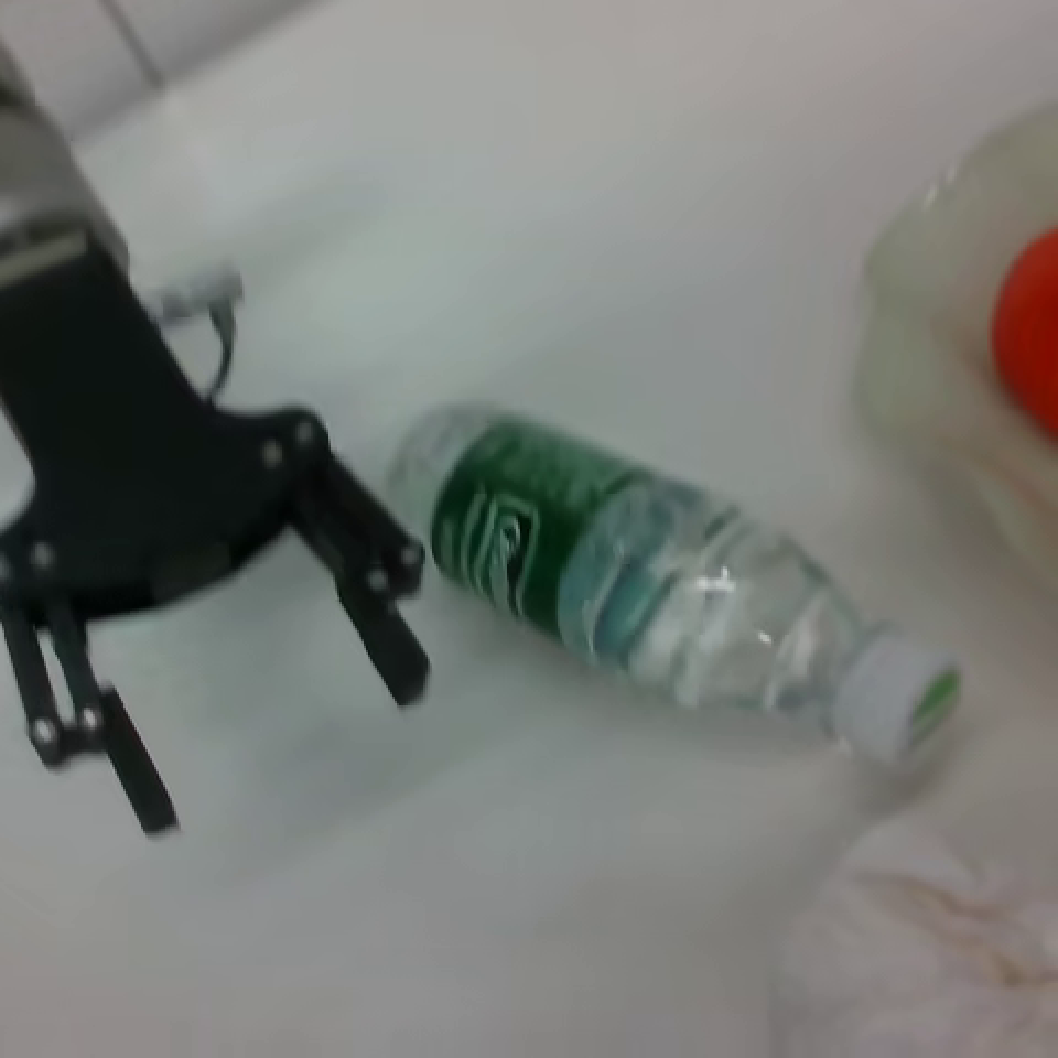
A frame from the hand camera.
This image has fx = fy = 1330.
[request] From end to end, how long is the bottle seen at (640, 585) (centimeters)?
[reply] about 17.9 cm
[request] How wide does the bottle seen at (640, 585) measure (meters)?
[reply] about 0.057 m
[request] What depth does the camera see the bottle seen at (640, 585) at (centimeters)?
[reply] about 36.3 cm
